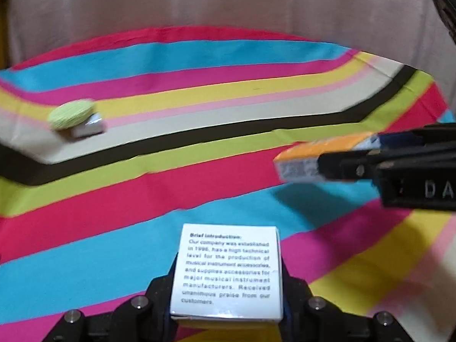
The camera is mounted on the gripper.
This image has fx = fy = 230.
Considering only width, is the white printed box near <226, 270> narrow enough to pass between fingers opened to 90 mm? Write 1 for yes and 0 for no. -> 1
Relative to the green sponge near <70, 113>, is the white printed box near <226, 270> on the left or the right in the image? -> Right.
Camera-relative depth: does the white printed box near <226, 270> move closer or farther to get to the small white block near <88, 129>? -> Farther.
